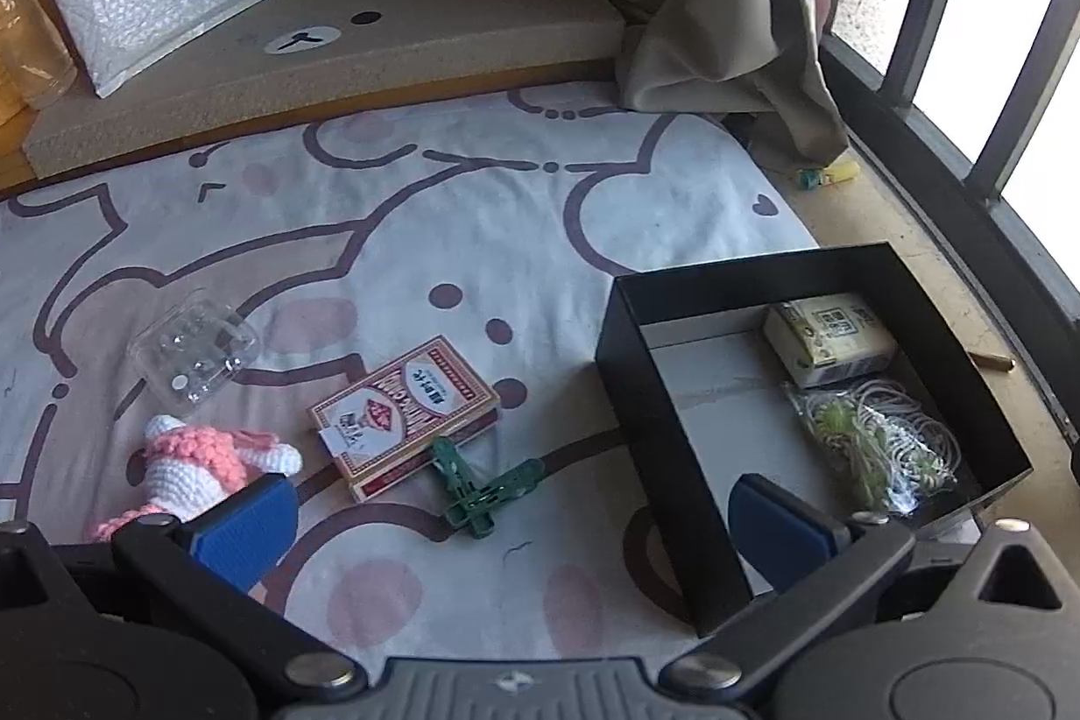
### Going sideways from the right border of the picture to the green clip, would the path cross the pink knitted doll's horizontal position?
no

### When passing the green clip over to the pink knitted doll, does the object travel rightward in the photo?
no

